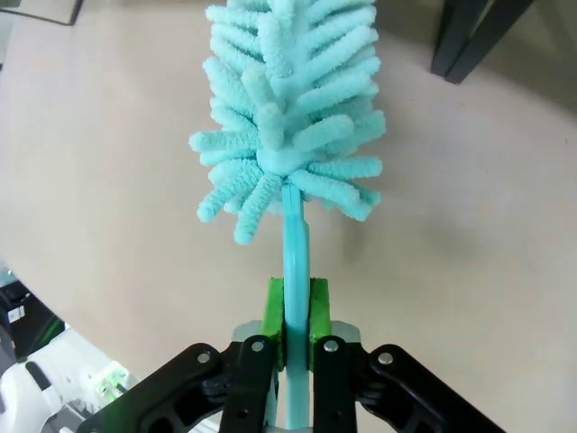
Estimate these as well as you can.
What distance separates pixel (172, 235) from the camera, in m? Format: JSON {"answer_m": 0.284}
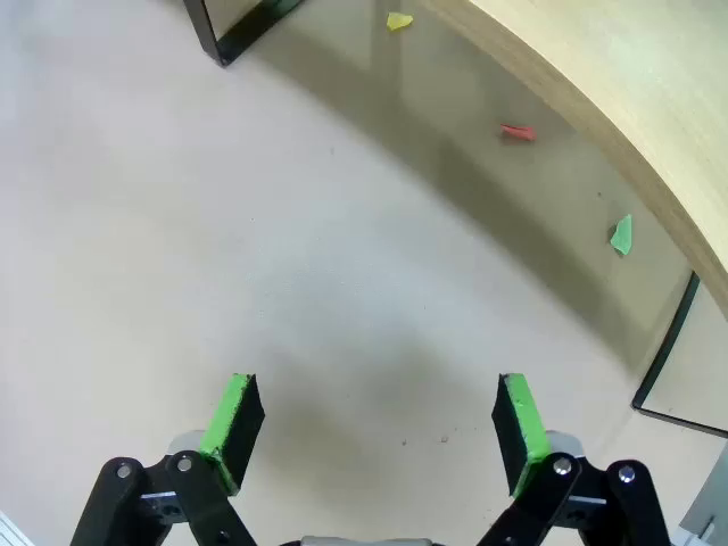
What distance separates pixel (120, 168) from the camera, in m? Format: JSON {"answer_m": 0.232}
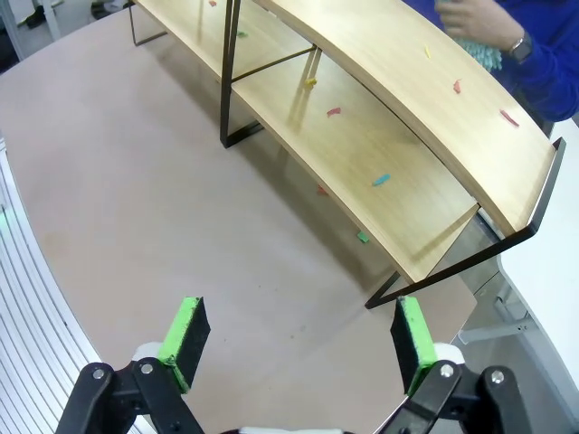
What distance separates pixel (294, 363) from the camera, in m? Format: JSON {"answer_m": 0.485}
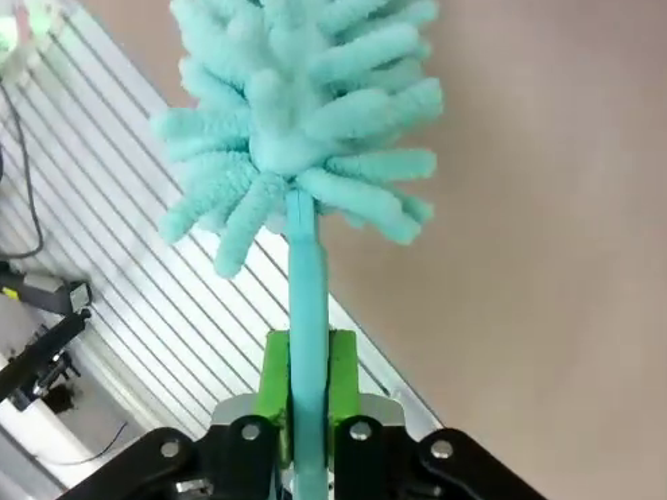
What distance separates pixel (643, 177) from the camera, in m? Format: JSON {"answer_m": 0.271}
